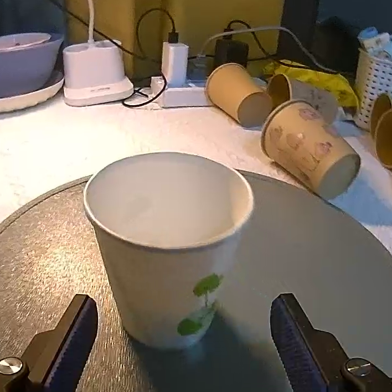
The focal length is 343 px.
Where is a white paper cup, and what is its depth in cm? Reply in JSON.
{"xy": [169, 252], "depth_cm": 11.5}
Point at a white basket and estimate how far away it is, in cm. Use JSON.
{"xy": [391, 80], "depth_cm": 40.1}
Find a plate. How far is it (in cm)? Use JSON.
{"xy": [9, 104], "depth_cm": 40.0}
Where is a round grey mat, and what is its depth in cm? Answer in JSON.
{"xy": [327, 291], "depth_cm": 20.5}
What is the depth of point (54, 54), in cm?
43.0
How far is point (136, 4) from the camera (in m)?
0.442
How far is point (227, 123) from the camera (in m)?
0.431
